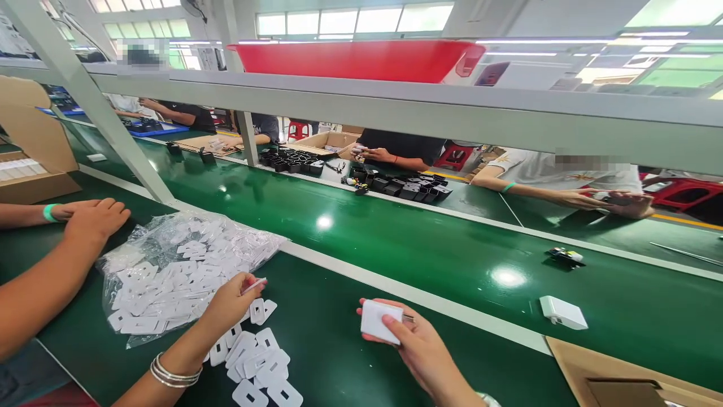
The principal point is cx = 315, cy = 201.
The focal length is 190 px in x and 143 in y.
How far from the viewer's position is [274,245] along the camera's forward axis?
473mm

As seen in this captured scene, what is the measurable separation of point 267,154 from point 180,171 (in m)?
1.588

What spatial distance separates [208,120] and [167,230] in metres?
1.709

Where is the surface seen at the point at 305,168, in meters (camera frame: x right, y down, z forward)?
(-0.046, -0.209, 0.909)

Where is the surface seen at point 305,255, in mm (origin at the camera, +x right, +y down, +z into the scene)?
(-24, 182, 478)

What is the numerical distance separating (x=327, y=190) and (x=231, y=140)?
0.620 m

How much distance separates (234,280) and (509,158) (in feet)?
4.535

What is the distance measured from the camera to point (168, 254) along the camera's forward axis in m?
0.456

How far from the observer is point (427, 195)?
73.6 cm

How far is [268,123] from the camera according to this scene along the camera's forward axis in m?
1.256

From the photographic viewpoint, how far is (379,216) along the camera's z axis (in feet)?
2.149

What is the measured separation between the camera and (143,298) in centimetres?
34.8

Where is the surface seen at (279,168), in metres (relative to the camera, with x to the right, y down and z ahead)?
(-0.171, -0.211, 0.902)

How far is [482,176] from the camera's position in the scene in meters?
0.968

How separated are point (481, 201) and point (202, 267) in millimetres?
1099

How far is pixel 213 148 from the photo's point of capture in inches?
37.76

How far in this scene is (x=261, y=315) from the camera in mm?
345
